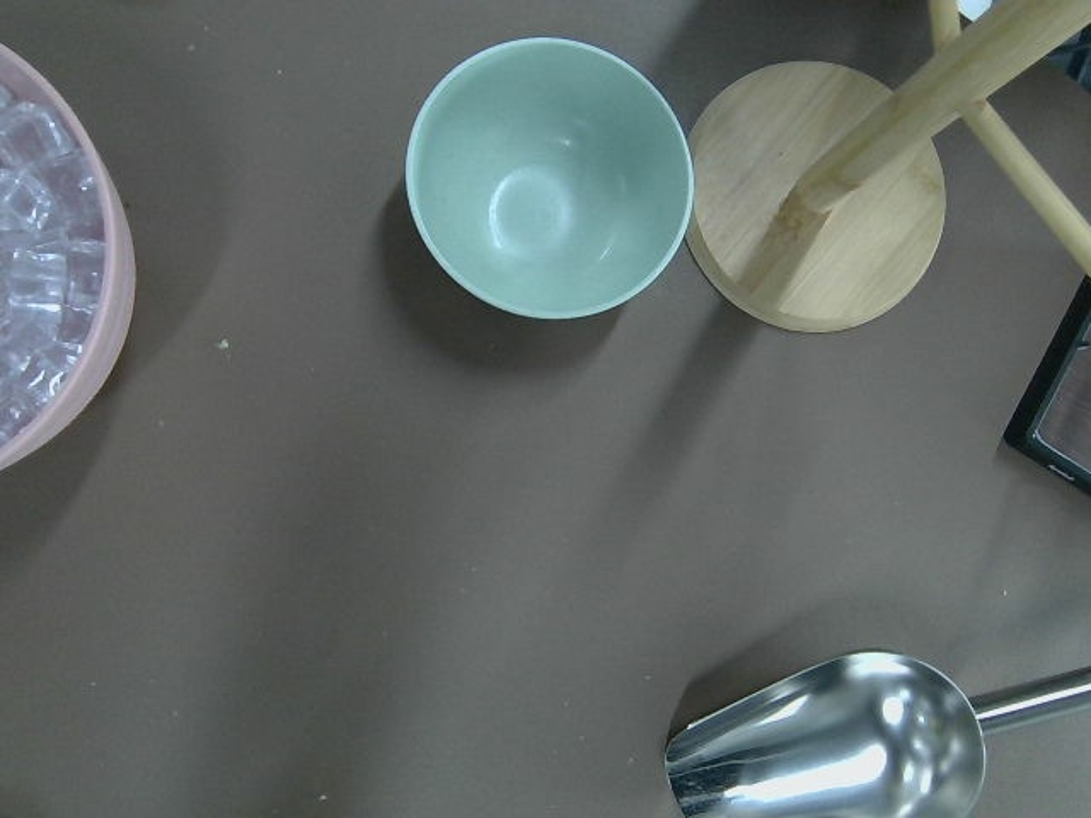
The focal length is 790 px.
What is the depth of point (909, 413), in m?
0.432
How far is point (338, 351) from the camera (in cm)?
40.2
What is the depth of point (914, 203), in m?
0.432
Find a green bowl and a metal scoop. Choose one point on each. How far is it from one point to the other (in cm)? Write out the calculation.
Green bowl: pixel (551, 169), depth ~ 41.1 cm
Metal scoop: pixel (865, 733), depth ~ 39.1 cm
Offset in the image plane ~ 32.6 cm
Depth offset = 41.1 - 39.1 = 2.0 cm
Total distance = sqrt(offset in the image plane**2 + depth offset**2) = sqrt(32.6**2 + 2.0**2) = 32.7 cm
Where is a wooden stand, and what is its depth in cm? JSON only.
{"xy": [815, 225], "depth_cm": 42.5}
